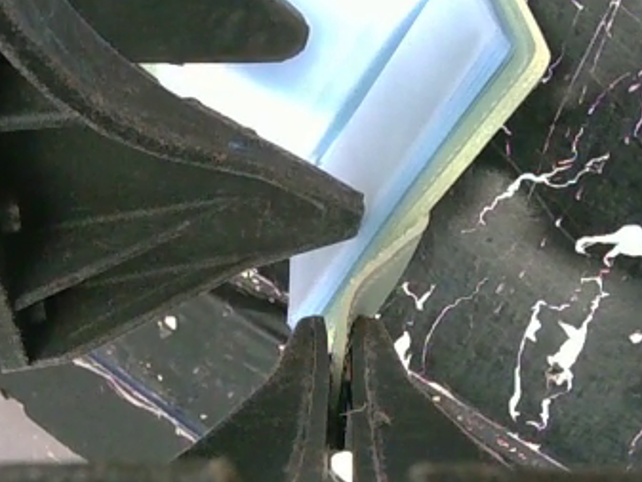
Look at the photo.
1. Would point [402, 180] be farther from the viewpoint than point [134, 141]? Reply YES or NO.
YES
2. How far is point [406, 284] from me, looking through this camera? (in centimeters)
24.9 cm
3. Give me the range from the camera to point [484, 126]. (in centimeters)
14.9 cm
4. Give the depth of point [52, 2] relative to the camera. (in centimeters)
10.2 cm
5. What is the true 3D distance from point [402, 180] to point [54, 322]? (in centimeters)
7.8 cm
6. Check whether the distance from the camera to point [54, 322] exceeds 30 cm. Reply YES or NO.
NO
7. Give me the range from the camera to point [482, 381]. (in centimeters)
24.7 cm
